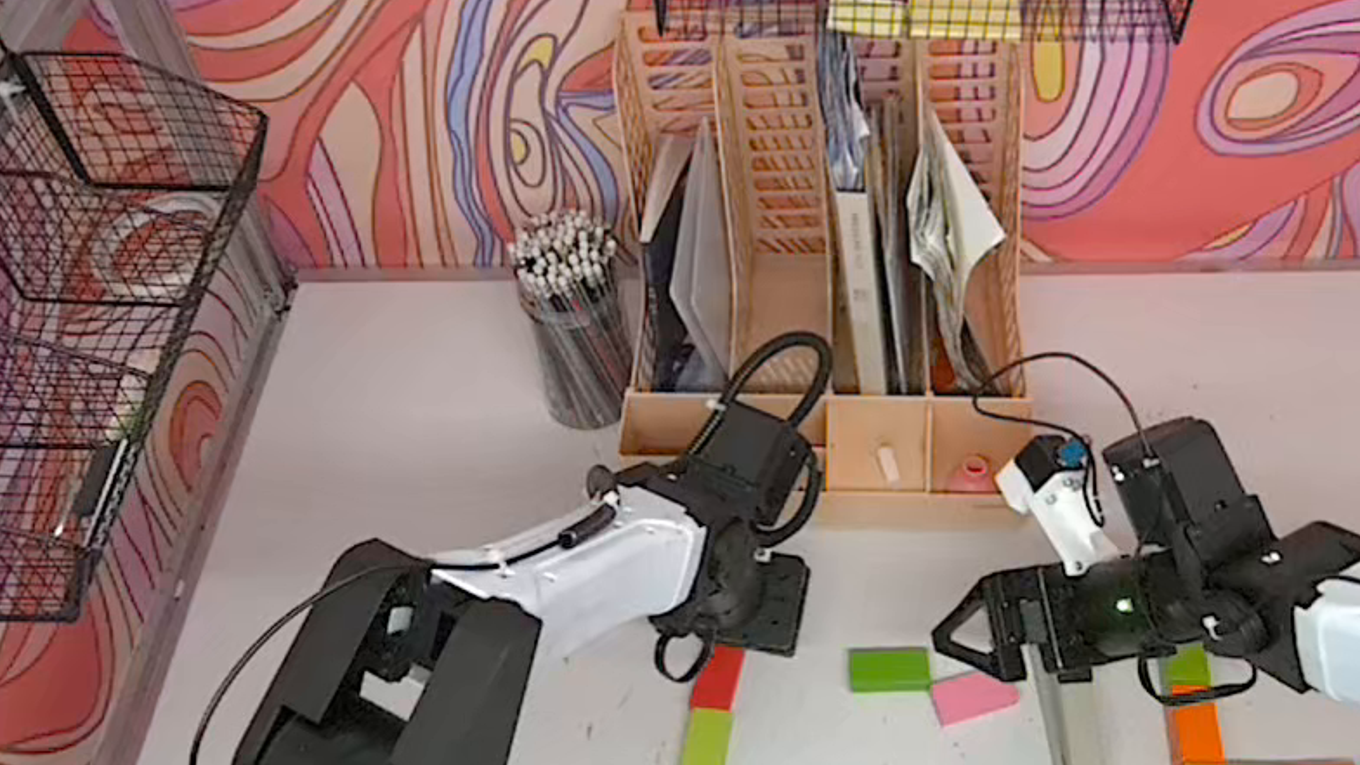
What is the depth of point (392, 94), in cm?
111.6
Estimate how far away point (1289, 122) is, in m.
1.149
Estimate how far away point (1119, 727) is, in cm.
93.3
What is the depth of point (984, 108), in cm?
114.5
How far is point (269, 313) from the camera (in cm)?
125.2
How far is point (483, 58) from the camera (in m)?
1.094
